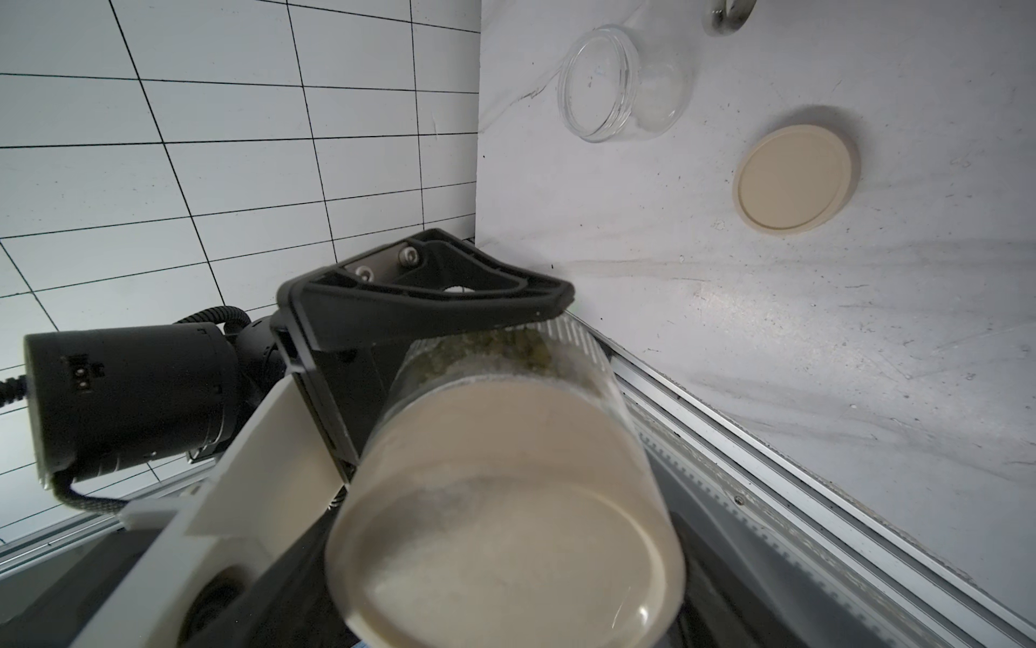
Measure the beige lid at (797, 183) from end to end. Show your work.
Actual span ≈ 7.7 cm
Edges: (757, 143), (830, 216)
Span in pixels = sqrt((830 - 757)^2 + (216 - 143)^2) = 103 px
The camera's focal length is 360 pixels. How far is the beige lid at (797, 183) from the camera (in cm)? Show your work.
Depth = focal length * actual span / span in pixels = 360 * 7.7 / 103 = 26.9 cm
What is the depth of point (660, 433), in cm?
48.0
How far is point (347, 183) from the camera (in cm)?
58.3
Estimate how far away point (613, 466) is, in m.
0.068
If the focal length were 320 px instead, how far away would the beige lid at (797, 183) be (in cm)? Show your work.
Depth = focal length * actual span / span in pixels = 320 * 7.7 / 103 = 23.9 cm
